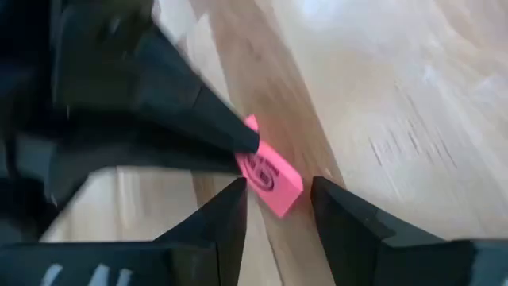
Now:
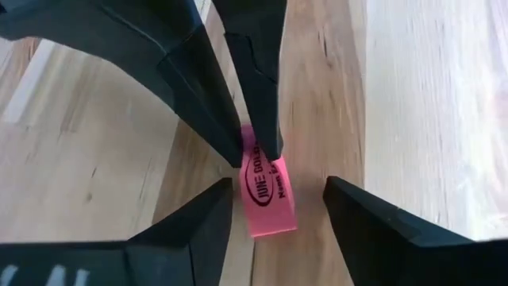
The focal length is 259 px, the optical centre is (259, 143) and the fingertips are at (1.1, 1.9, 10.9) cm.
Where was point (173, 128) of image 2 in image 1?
[190, 180]
